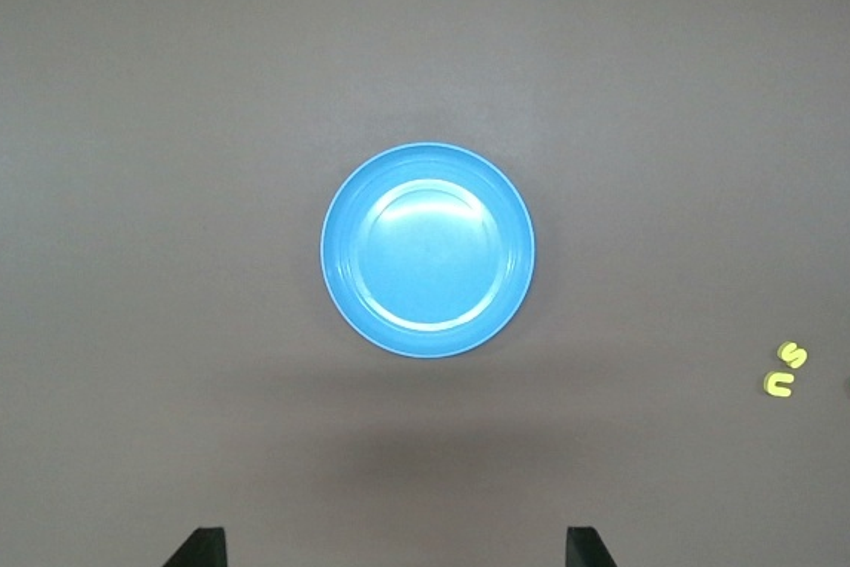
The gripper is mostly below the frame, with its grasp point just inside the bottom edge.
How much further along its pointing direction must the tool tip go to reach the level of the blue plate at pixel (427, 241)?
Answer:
39.1 cm.
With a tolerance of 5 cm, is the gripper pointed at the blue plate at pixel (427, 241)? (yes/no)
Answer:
No.
